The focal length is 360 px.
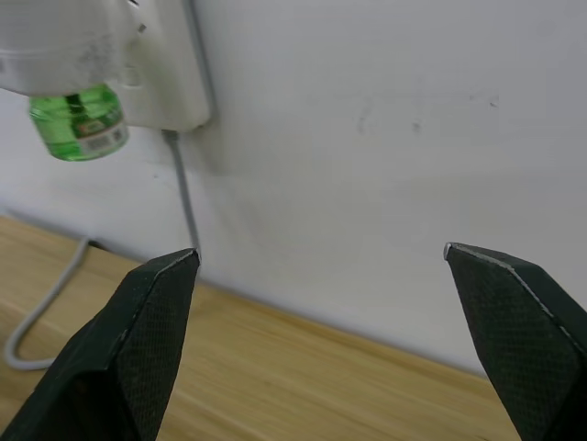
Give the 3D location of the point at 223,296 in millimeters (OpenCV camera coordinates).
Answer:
(-73, 80, 375)

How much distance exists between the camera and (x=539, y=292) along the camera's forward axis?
6.9 centimetres

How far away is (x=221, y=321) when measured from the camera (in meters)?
0.360

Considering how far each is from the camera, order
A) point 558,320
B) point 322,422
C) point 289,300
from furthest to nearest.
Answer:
1. point 289,300
2. point 322,422
3. point 558,320

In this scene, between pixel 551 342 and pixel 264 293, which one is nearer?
pixel 551 342

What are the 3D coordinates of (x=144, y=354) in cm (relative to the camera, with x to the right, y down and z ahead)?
(-2.8, 2.5, 6.7)

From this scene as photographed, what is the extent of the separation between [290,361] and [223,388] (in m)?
0.062

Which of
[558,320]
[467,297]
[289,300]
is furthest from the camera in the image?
[289,300]

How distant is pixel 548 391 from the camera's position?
0.063 metres

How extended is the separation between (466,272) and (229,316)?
0.302m

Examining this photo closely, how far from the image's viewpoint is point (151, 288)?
0.073 meters

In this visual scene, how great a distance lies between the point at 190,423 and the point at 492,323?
28.1 centimetres

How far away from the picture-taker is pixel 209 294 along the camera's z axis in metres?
0.378

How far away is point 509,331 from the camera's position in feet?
0.242

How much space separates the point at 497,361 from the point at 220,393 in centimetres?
27.6

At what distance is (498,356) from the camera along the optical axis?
0.078 meters

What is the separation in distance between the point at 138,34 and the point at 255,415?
0.925ft

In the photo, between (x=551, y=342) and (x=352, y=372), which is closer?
(x=551, y=342)

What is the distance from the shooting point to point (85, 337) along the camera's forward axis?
0.061 m

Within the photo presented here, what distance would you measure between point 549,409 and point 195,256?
8.6 centimetres

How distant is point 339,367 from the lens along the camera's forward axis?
31.1 cm

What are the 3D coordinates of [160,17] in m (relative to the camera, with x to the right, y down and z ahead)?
(-0.076, -0.115, 0.203)

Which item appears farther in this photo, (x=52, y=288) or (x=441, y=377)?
(x=52, y=288)
